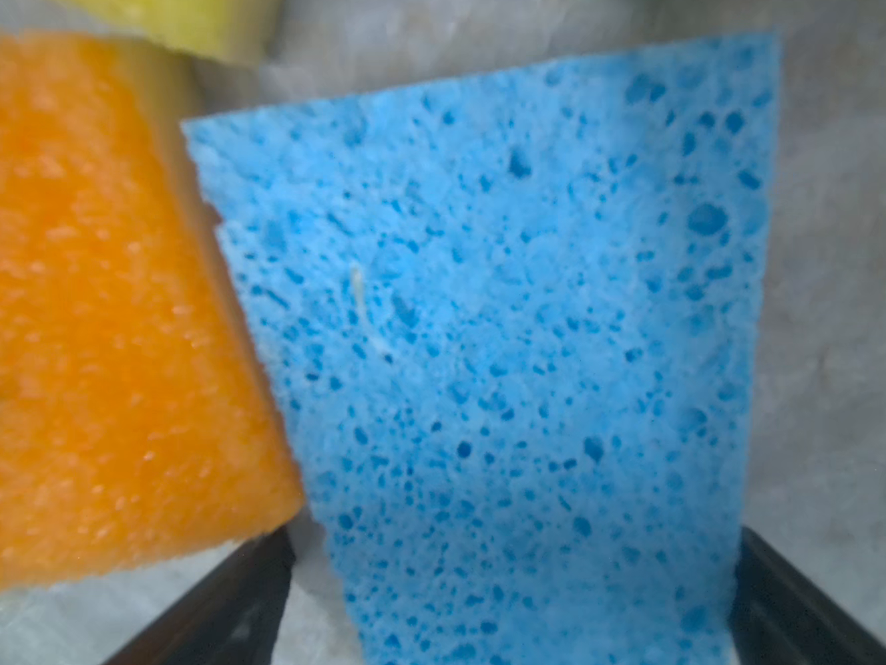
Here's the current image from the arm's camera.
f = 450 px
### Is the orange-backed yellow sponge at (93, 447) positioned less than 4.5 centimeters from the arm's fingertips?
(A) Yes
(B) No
(B) No

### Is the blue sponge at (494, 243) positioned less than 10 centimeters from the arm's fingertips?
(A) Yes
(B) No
(A) Yes

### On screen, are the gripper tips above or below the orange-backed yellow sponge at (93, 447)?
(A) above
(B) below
(B) below

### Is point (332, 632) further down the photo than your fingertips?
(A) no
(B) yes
(B) yes

